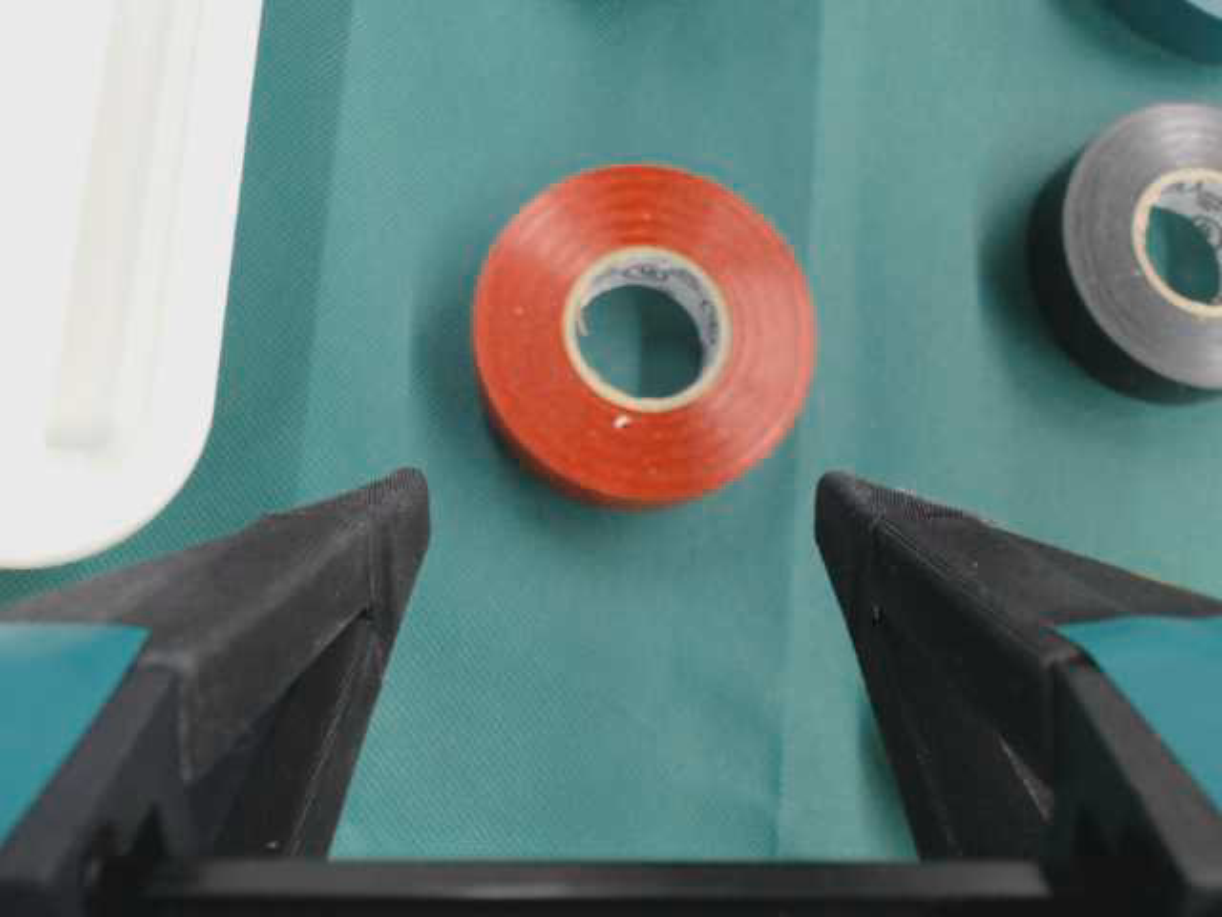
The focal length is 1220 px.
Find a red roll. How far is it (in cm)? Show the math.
Pixel: (745, 344)
Opposite edges: (472, 335), (812, 335)
Size in pixels = 812 - 472 = 340 px
Actual size ≈ 7.4 cm
Depth = focal length · actual size / size in pixels = 1220 · 7.4 / 340 = 26.6 cm
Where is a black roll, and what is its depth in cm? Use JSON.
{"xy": [1098, 268], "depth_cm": 28.0}
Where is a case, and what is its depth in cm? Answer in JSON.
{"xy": [115, 287], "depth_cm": 26.1}
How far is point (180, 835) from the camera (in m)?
0.090
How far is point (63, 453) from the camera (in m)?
0.253
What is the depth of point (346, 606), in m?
0.127
